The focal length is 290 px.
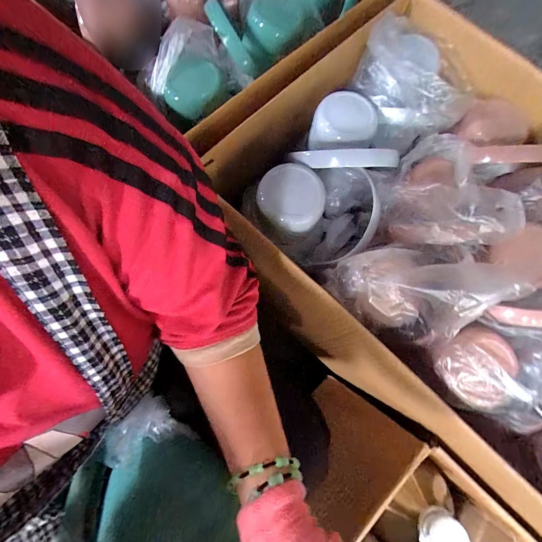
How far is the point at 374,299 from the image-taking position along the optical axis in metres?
0.34

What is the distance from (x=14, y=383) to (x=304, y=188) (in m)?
0.36

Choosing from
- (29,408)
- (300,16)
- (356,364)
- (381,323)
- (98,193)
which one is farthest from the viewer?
(300,16)

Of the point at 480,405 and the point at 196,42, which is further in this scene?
the point at 196,42

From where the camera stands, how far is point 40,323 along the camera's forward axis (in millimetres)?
156

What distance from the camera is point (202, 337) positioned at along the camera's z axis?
0.25m

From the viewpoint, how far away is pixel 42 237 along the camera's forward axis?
0.14m

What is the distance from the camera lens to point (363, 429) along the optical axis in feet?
1.54

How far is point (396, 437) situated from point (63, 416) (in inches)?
16.42

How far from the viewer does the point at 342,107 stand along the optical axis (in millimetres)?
440

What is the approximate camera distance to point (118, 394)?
226 mm

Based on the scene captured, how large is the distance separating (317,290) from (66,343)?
265 mm

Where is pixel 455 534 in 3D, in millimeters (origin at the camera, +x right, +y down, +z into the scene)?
(218, 311, 348)

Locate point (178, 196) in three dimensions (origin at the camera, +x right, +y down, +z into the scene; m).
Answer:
(-0.058, -0.047, 0.186)

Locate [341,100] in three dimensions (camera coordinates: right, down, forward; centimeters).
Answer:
(10.6, -25.5, 44.1)

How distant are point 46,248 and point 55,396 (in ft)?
0.34

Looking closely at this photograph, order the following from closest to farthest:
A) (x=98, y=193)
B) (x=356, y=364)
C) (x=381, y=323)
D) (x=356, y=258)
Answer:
(x=98, y=193)
(x=356, y=258)
(x=381, y=323)
(x=356, y=364)

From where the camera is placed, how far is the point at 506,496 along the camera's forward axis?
1.194 ft

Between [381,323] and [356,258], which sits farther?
[381,323]

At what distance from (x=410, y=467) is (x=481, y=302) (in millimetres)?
248

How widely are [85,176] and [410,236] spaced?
383mm

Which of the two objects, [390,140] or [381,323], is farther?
[390,140]

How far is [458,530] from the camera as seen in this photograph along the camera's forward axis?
13.73 inches
